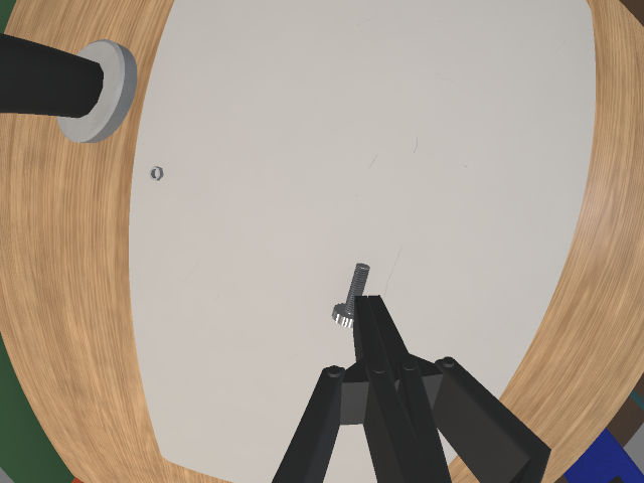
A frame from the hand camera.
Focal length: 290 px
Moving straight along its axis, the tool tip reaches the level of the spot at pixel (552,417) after 4 centimeters.
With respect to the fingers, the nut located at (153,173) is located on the left.
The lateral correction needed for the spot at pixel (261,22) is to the left.
